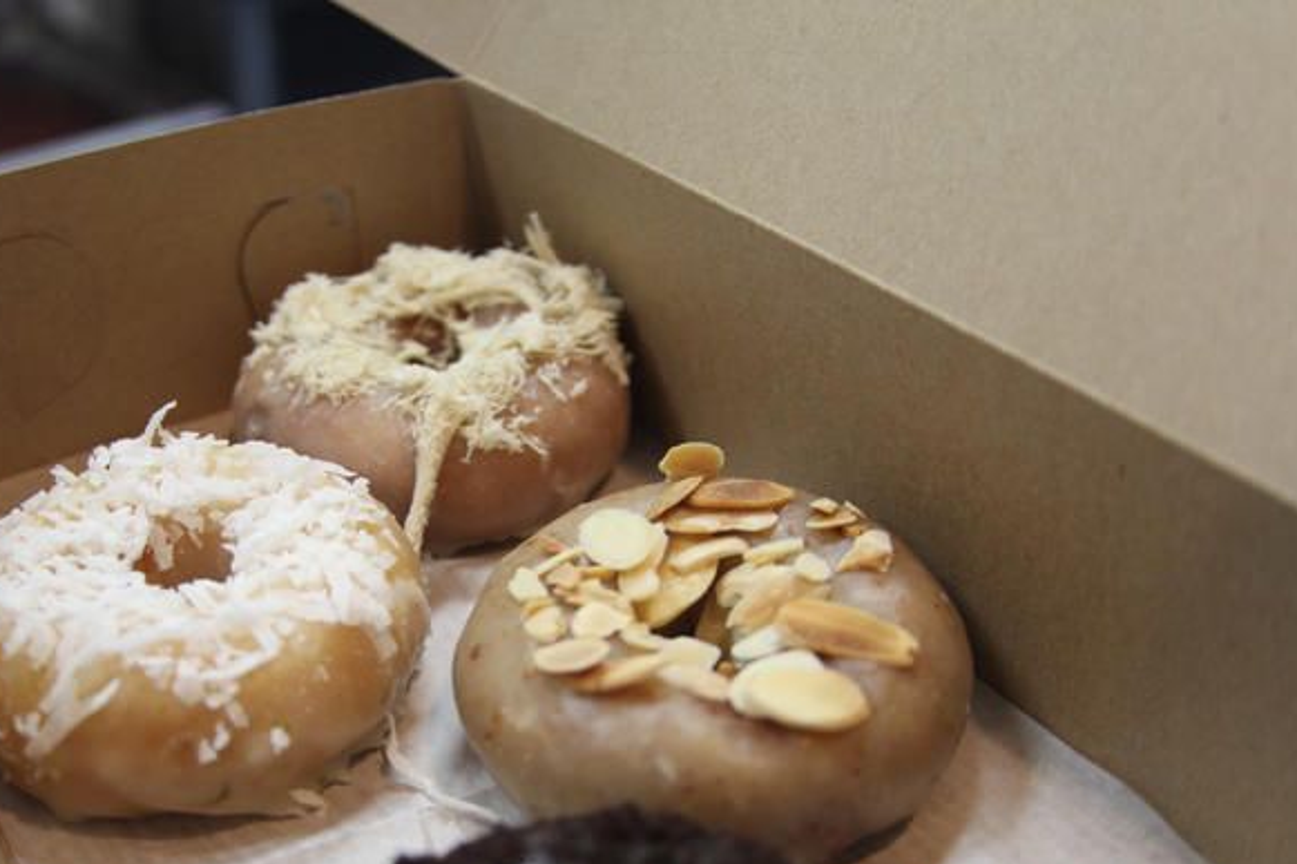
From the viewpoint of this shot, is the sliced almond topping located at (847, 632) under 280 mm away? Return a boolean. false
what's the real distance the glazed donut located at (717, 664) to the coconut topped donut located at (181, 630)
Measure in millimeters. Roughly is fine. 93
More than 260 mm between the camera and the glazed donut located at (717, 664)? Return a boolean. true
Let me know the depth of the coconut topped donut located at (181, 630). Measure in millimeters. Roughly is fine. 402
